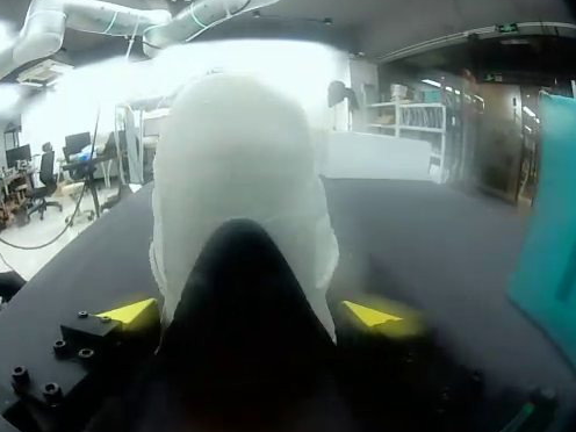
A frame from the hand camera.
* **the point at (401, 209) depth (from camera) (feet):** 1
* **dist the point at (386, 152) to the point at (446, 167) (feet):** 11
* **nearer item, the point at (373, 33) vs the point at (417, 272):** point at (417, 272)
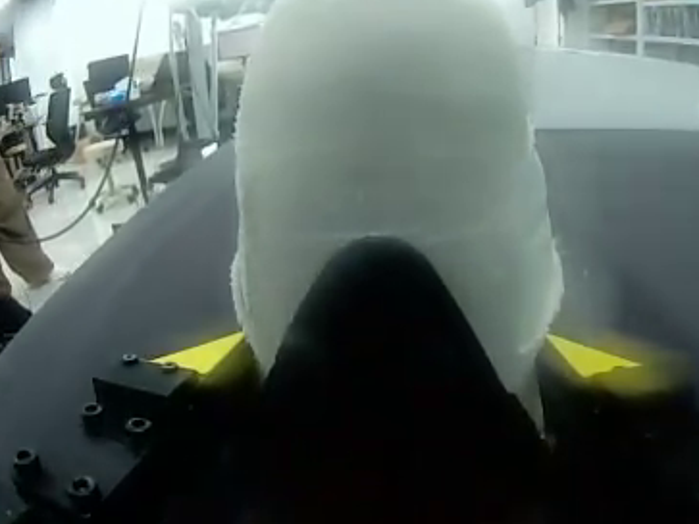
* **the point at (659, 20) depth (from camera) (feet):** 8
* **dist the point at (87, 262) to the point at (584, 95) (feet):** 2
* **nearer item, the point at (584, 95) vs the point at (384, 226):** point at (384, 226)
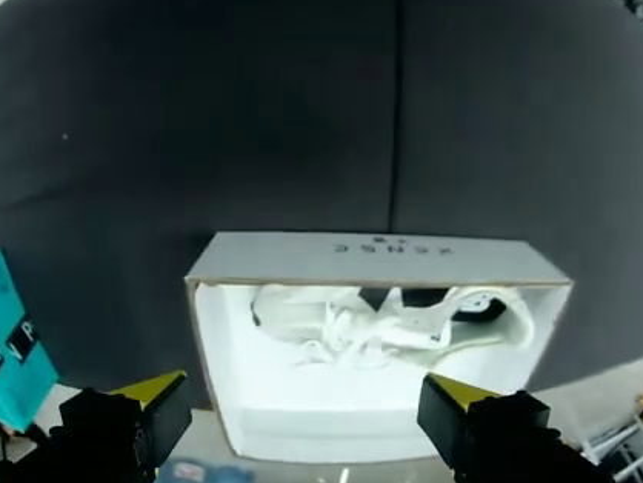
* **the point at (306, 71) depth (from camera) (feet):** 1
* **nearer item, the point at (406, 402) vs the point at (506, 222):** point at (506, 222)
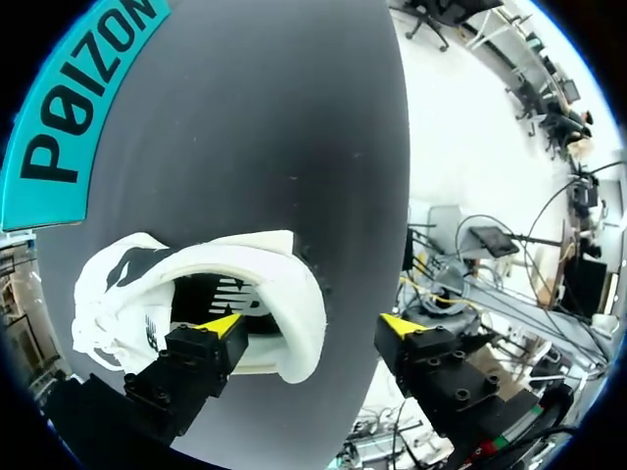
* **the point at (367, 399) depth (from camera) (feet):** 4
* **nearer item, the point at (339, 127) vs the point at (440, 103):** point at (339, 127)
